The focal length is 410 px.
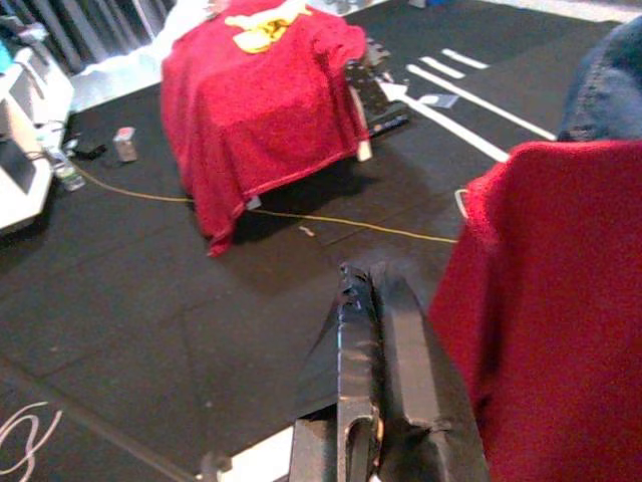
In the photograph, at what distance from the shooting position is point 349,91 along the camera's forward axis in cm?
107.1

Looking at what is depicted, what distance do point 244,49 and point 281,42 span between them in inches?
4.41

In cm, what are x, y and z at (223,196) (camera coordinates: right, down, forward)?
(-28.5, -13.1, 116.6)

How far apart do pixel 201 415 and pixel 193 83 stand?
876 millimetres

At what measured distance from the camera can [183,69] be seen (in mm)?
1289

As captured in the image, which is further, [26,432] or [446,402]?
[26,432]

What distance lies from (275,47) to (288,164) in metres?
0.335

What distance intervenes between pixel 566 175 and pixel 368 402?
0.284ft

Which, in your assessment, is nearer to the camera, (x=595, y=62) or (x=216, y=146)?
(x=595, y=62)

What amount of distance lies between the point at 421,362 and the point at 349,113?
3.657 feet

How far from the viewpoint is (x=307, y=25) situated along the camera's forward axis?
3.805 ft

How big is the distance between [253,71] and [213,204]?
0.395 meters

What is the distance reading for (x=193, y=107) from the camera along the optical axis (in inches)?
44.27

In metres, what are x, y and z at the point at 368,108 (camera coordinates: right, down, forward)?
(0.123, -0.356, 1.086)

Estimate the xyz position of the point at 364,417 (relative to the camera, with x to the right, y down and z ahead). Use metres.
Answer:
(0.007, 0.027, 0.063)

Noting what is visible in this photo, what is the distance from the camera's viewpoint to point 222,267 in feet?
4.070

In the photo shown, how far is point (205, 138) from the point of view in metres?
1.125

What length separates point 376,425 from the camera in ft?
0.207

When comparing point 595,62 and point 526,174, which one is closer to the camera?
point 526,174

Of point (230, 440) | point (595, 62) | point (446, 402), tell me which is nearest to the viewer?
point (446, 402)

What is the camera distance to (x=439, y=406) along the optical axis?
2.38 inches

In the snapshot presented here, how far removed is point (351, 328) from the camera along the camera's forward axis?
0.075 metres

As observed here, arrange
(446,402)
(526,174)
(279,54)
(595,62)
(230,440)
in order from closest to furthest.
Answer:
(446,402) → (526,174) → (595,62) → (230,440) → (279,54)
